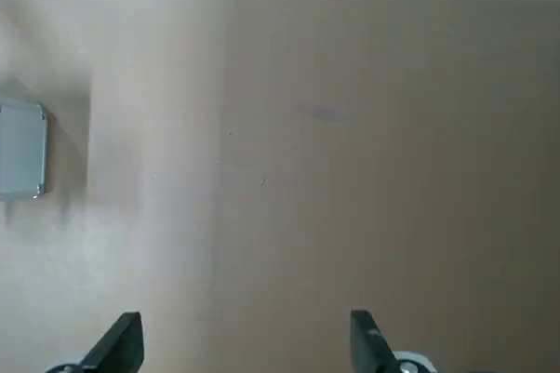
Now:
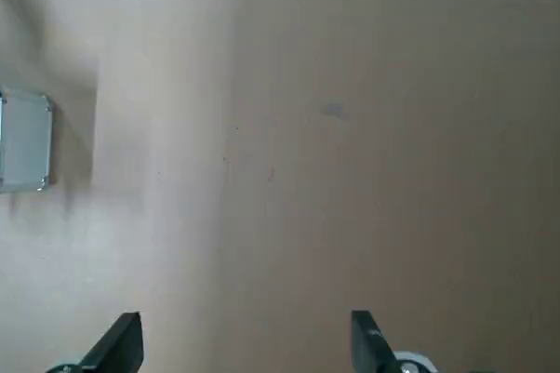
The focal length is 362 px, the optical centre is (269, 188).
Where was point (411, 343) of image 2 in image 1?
[410, 343]
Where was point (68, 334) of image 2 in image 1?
[66, 340]
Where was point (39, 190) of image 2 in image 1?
[35, 197]
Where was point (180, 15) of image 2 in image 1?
[171, 21]
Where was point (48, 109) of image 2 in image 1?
[43, 117]
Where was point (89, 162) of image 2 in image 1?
[84, 168]
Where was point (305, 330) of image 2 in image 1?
[302, 333]
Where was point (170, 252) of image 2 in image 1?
[166, 257]
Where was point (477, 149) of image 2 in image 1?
[470, 149]
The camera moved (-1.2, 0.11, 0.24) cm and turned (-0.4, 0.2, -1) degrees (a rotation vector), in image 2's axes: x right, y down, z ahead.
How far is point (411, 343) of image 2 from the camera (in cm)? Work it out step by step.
In image 1: (410, 343)
Lens distortion: small
Corrected for the turn = (410, 343) rotated by (0.4, -0.2, 1) degrees = (405, 342)
Disparity in x = 405 - 411 = -6 px, too small to triangulate
Depth by eye ~ 61.5 cm
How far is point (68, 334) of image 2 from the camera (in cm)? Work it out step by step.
In image 1: (66, 340)
Lens distortion: small
Corrected for the turn = (66, 340) rotated by (0.4, -0.2, 1) degrees = (62, 334)
Disparity in x = 62 - 68 = -6 px, too small to triangulate
Depth by eye ~ 65.9 cm
